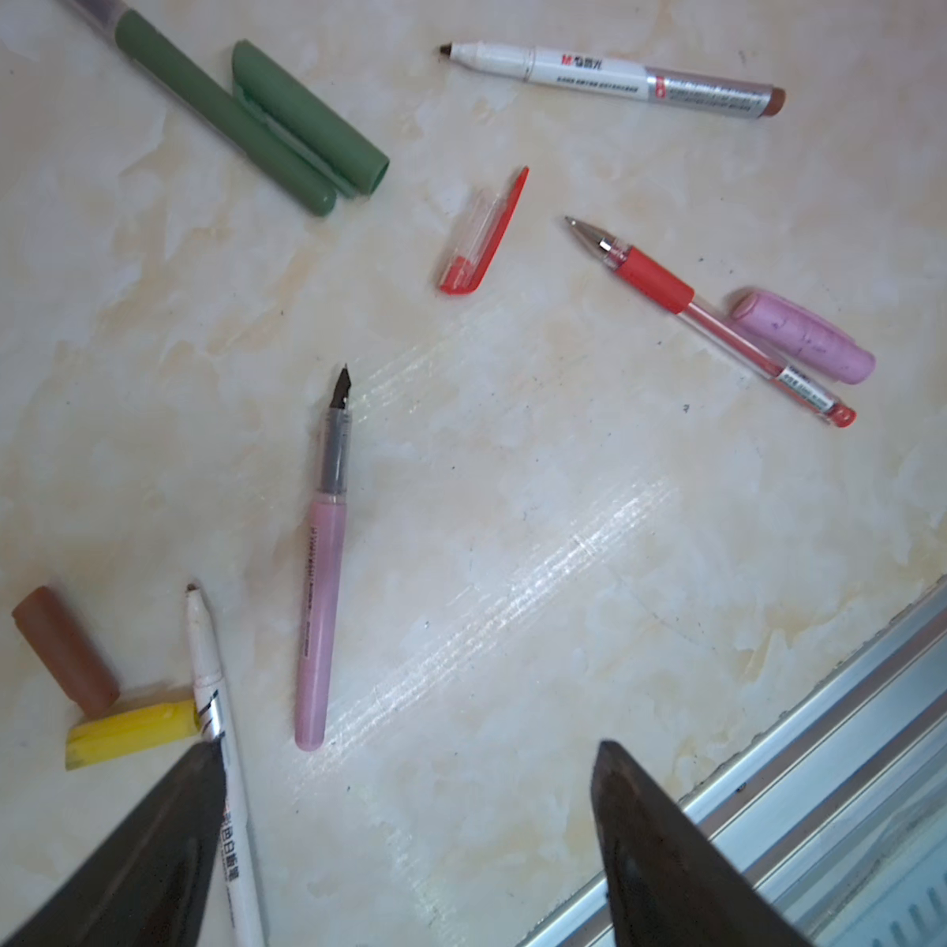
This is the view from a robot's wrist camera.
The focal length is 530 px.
Question: Should a rope on the dark green pen at x=178, y=73 be pulled rightwards to centre it in the frame? Format: JSON
Answer: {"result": "yes"}

Question: After exchanging the two side halves of this picture, would the left half contain the red pen at x=626, y=261? Format: JSON
Answer: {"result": "yes"}

Question: Suppose the red pen at x=626, y=261 is to be moved into the lilac pen at x=326, y=534's column of the photo. Is the needed shift toward the right? Format: JSON
Answer: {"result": "no"}

Question: After the lilac pen at x=326, y=534 and the dark green pen at x=178, y=73 trade places, the lilac pen at x=326, y=534 ends up on which side of where it started in the image, left or right? Format: JSON
Answer: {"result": "left"}

